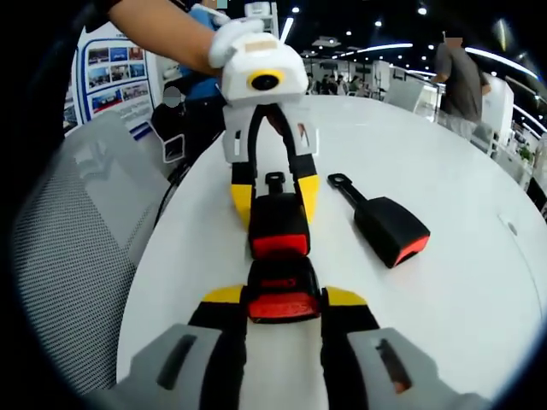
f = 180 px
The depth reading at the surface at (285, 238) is 14 cm.
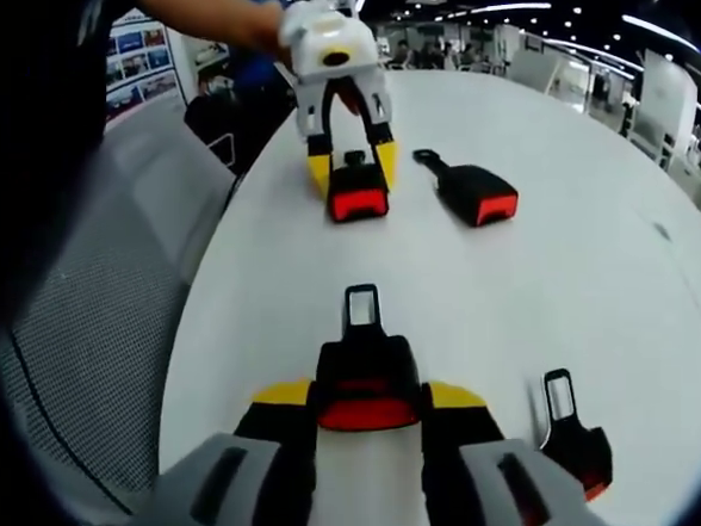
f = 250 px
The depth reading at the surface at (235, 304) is 18 cm.
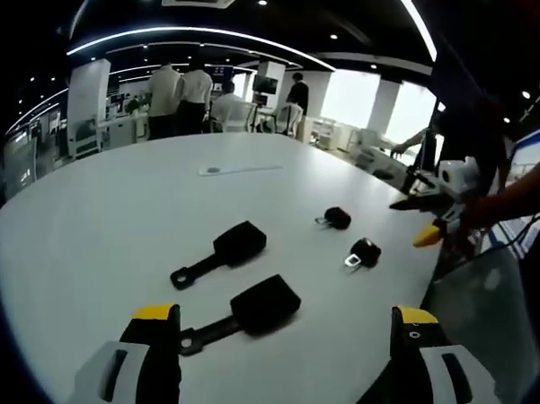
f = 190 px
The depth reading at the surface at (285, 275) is 27 cm.
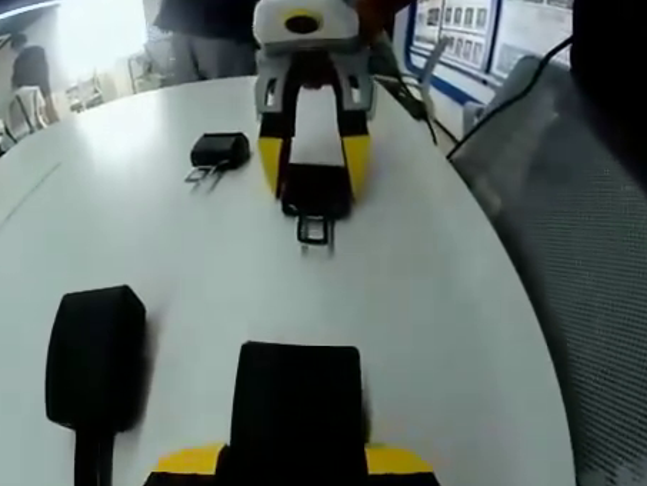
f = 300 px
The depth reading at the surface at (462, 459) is 11 cm.
